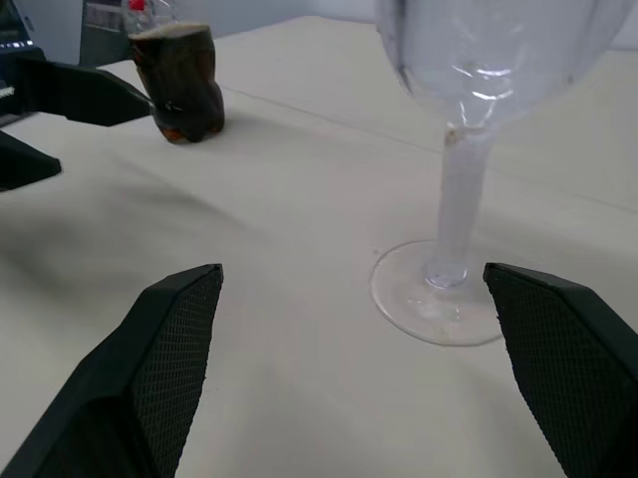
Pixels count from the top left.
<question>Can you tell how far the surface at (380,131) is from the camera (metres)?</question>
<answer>About 0.343 m.</answer>
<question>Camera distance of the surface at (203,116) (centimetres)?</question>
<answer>About 34.2 cm.</answer>
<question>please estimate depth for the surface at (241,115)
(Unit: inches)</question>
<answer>About 15.8 in.</answer>
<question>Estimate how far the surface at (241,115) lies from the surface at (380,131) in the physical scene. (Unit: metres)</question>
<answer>About 0.149 m.</answer>
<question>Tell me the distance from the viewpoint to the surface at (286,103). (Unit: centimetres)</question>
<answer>About 41.4 cm.</answer>
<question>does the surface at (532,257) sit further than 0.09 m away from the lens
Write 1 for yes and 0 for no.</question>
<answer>1</answer>
